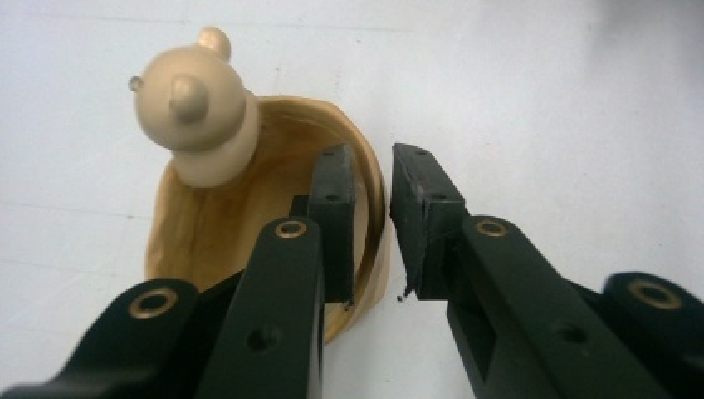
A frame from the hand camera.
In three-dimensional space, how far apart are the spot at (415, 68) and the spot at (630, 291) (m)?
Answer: 0.156m
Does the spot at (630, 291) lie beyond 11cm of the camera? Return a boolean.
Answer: false
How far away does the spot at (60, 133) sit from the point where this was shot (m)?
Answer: 0.202m
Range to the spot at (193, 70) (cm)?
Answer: 8.3cm
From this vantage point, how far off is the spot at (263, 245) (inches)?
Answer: 2.8in
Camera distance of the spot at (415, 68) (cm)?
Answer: 19.1cm
